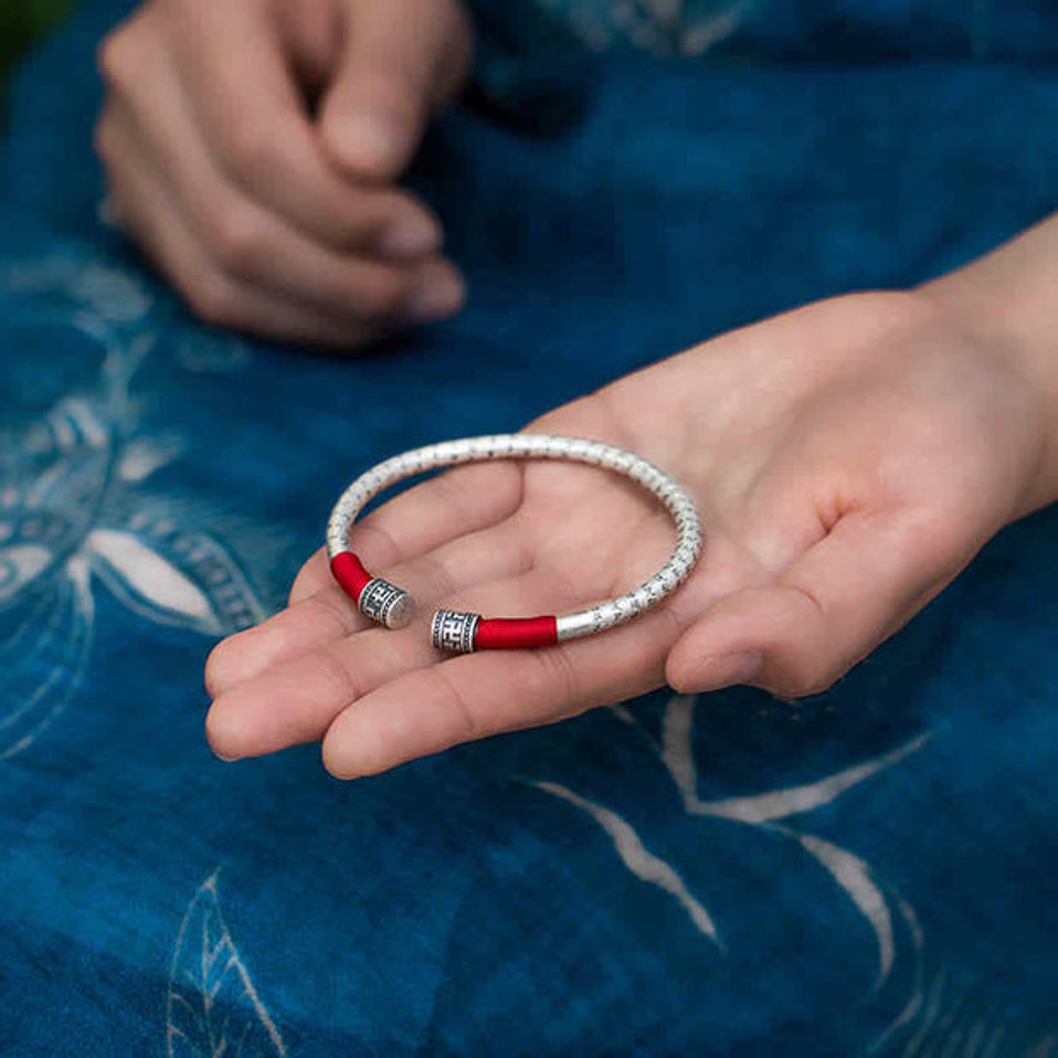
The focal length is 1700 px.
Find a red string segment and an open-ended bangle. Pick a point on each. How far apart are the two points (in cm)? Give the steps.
Red string segment: at (516, 633), depth ≈ 28.2 cm
Open-ended bangle: at (509, 628), depth ≈ 28.3 cm
Difference in the image plane ≈ 0.1 cm
Depth difference = 28.3 - 28.2 = 0.1 cm
Total distance = √(difference in the image plane² + depth difference²) = √(0.1² + 0.1²) = 0.1 cm
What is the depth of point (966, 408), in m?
0.29
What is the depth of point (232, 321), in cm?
42.2
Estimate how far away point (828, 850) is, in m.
0.29
